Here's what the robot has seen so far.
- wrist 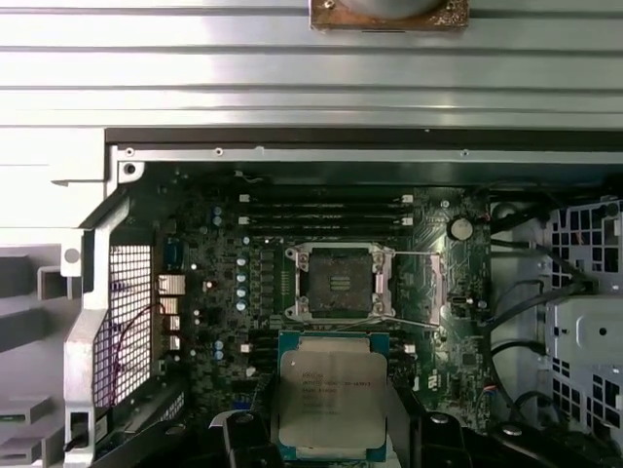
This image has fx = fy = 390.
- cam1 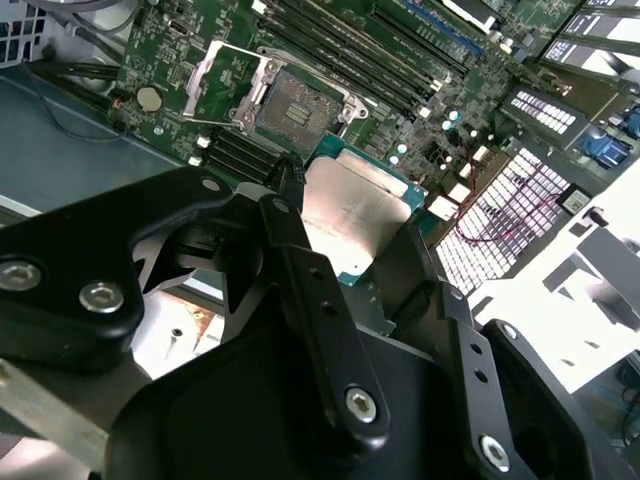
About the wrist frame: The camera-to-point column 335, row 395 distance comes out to 153 millimetres.
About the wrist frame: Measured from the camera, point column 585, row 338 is 281 millimetres away.
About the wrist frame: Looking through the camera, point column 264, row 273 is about 359 millimetres away.
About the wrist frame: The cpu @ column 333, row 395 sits 153 millimetres from the camera.
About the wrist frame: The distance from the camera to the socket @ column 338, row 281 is 361 millimetres.
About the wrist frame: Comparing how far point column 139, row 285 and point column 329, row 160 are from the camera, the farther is point column 139, row 285.
